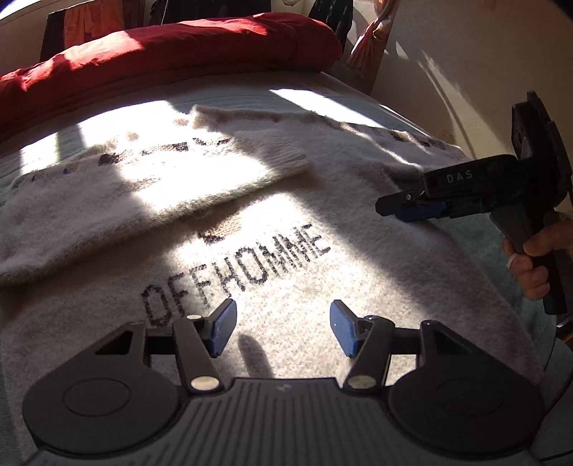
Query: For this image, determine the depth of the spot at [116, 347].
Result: Looks like 7.4 centimetres.
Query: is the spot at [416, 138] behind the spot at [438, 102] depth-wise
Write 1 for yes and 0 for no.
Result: 0
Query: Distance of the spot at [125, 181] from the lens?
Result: 22.8 centimetres or so.
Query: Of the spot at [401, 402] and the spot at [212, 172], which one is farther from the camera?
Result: Looks like the spot at [212, 172].
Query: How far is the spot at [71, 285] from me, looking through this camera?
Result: Estimated at 15.1 centimetres.
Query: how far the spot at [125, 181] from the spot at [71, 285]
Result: Estimated: 12.0 centimetres.
